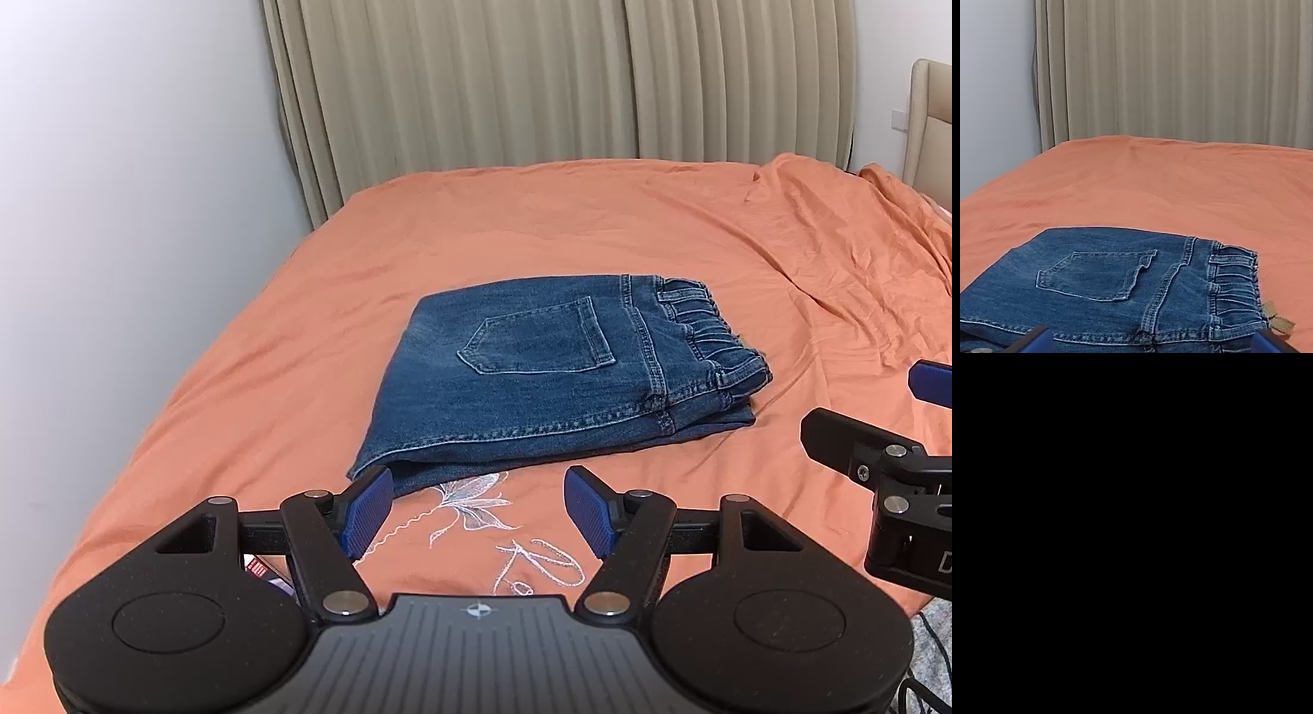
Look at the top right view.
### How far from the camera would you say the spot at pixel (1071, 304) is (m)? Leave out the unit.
0.396

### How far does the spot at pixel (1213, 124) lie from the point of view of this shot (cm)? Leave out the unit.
175.7

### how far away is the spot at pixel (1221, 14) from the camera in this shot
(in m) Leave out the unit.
1.614

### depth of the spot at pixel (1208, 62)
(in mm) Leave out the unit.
1691

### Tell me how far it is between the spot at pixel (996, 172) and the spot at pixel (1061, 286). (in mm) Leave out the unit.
1461

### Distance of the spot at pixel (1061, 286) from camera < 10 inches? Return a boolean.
false

